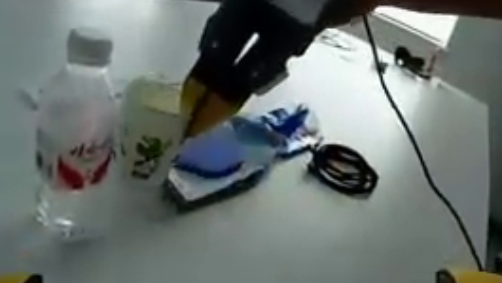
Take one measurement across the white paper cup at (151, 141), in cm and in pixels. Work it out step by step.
Actual size ≈ 8.5 cm
Endpoints: (149, 178), (155, 78)
Size in pixels = √((155 − 149)² + (178 − 78)²) = 100 px
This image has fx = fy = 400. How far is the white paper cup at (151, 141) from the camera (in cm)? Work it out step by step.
Depth = focal length × actual size ÷ size in pixels = 400 × 8.5 ÷ 100 = 34.0 cm
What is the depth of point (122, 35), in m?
0.846
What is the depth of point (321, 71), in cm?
113.9
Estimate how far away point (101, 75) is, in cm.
26.5
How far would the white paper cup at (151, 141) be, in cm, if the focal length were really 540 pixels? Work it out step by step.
Depth = focal length × actual size ÷ size in pixels = 540 × 8.5 ÷ 100 = 45.9 cm
